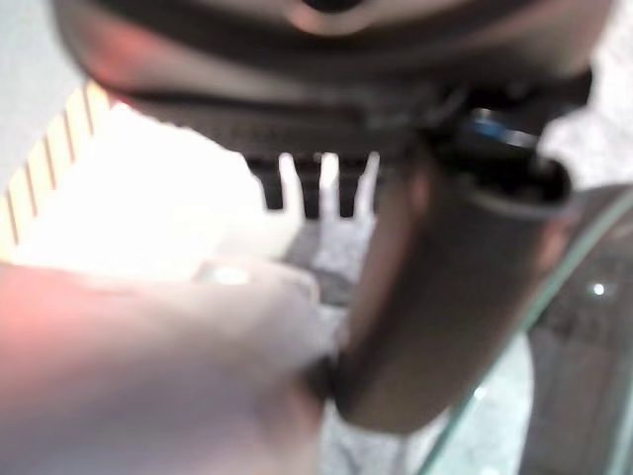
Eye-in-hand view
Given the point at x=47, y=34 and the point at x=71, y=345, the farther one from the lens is the point at x=47, y=34.
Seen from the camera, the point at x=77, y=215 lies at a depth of 51.7 centimeters.
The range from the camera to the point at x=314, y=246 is 51.3 centimeters.
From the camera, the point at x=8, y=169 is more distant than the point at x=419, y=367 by 43.1 centimeters.
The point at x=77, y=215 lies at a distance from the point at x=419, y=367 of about 64.5 centimeters.
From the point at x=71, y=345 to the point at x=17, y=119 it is 72.3 centimeters.
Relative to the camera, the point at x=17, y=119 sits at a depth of 51.5 centimeters.
